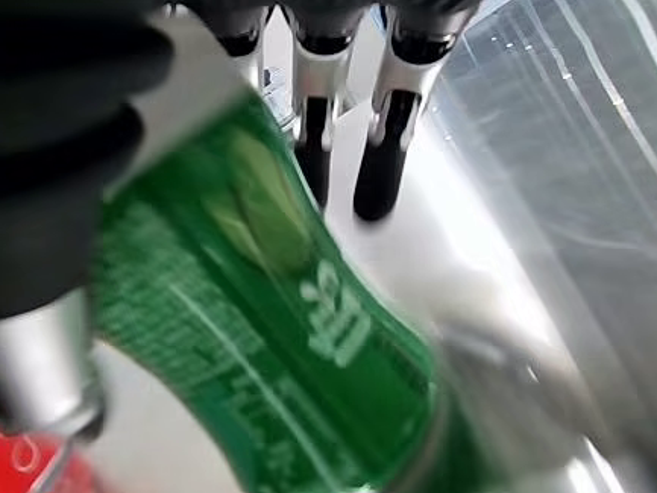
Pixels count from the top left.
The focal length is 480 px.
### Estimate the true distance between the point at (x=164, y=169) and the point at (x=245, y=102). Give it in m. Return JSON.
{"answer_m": 0.020}

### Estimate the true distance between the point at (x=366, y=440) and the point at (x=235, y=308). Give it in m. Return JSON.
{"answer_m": 0.043}

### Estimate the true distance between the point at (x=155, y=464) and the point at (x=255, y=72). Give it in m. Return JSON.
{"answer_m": 0.155}

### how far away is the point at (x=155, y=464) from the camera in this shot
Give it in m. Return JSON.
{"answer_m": 0.186}

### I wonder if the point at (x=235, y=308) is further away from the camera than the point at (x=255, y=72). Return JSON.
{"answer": false}

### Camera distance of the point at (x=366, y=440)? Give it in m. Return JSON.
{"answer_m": 0.107}

